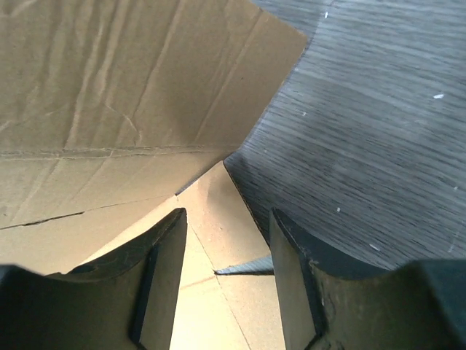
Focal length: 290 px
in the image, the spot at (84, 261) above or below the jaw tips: below
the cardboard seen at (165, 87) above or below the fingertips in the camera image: above
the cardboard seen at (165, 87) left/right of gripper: left
